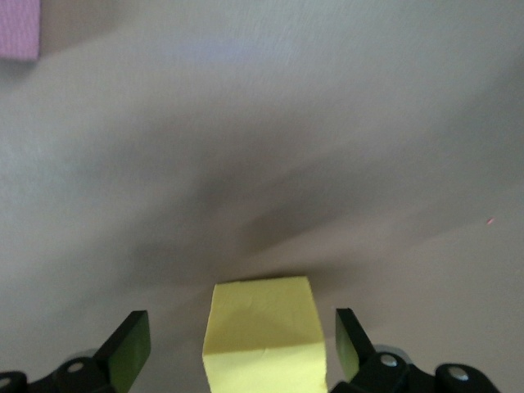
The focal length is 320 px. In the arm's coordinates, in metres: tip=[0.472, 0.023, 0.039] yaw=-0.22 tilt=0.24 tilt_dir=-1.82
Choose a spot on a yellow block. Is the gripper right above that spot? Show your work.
Yellow block: at (264, 347)
Spot straight below the gripper: (246, 266)
Gap right in the image ≈ 0.011 m
Gap up in the image ≈ -0.012 m
Image right, in the arm's axes = (cos(yaw), sin(yaw)) = (cos(-0.22), sin(-0.22)) = (0.976, -0.218)
Image up, in the arm's axes = (-sin(yaw), cos(yaw)) = (0.218, 0.976)
Move = gap right × image right + gap up × image up = 0.011 × (0.976, -0.218) + (-0.012) × (0.218, 0.976) = (0.008, -0.014) m
Target = tip + move = (0.472, 0.023) + (0.008, -0.014) = (0.480, 0.009) m
Distance to move = √(0.008² + (-0.014)²) = 0.016 m
Lined up (within 0.02 m)? 0.016 < 0.02, so yes
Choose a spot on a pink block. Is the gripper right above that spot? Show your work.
Pink block: at (19, 14)
Spot straight below the gripper: (246, 266)
Gap right in the image ≈ -0.104 m
Gap up in the image ≈ 0.145 m
Image right, in the arm's axes = (cos(yaw), sin(yaw)) = (cos(-0.22), sin(-0.22)) = (0.976, -0.218)
Image up, in the arm's axes = (-sin(yaw), cos(yaw)) = (0.218, 0.976)
Move = gap right × image right + gap up × image up = -0.104 × (0.976, -0.218) + 0.145 × (0.218, 0.976) = (-0.070, 0.164) m
Target = tip + move = (0.472, 0.023) + (-0.070, 0.164) = (0.402, 0.187) m
Distance to move = √((-0.070)² + 0.164²) = 0.178 m
Lined up (within 0.02 m)? 0.178 ≥ 0.02, so no
